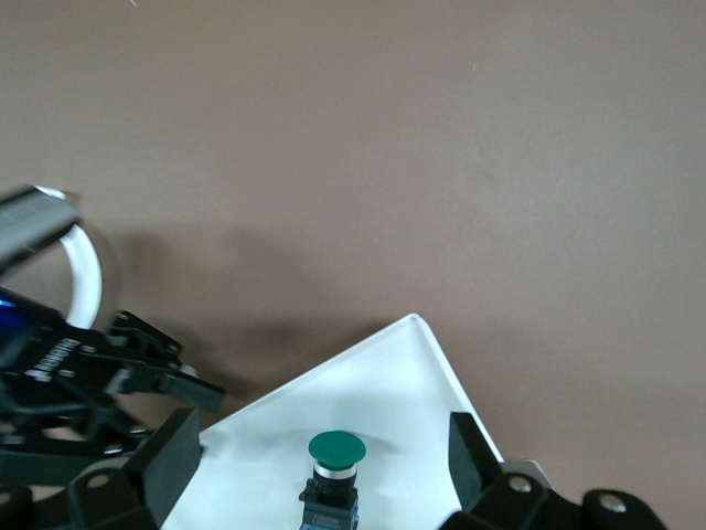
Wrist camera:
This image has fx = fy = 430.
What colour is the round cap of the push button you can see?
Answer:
The cap is green.
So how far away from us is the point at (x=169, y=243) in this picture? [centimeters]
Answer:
40.7 centimeters
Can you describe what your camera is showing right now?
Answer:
A push button with a round cap stands in front of a white tray-like surface between two black gripper fingers, with another black robotic device at the left and a plain brownish surface behind.
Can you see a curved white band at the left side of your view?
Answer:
Yes, at the left.
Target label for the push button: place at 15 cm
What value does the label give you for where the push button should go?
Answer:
The label gives 15 cm.
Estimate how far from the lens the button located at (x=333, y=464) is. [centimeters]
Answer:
28.3 centimeters
